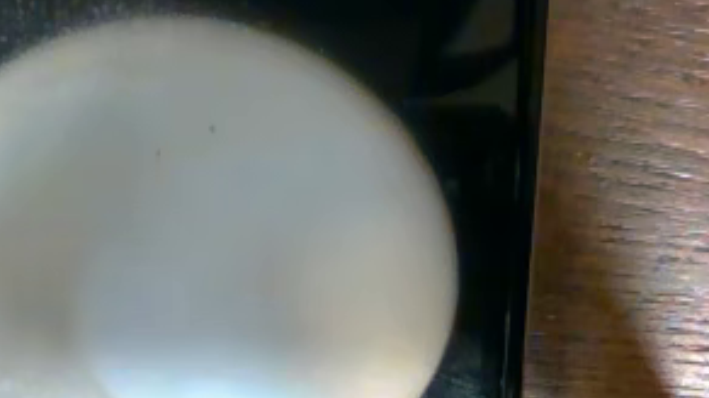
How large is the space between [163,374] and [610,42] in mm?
58

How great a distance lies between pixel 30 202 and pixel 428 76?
0.041m

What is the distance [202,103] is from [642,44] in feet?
0.149

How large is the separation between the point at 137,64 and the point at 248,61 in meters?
0.011

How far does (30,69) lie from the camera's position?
0.073m

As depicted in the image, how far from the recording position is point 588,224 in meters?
0.090

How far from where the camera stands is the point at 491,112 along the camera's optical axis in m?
0.080

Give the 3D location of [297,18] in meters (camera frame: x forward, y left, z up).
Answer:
(0.075, 0.006, 0.017)

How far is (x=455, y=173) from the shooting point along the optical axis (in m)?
0.081

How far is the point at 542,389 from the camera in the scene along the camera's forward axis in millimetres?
97

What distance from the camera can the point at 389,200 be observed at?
8.0 cm

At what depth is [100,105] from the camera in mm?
75

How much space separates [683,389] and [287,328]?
0.163ft

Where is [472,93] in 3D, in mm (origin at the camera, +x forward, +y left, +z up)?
(79, -11, 10)

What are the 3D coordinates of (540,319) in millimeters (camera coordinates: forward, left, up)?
(93, -21, -14)

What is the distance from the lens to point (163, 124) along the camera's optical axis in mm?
76

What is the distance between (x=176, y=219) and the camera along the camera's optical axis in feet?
0.255

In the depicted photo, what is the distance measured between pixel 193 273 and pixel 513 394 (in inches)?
1.57
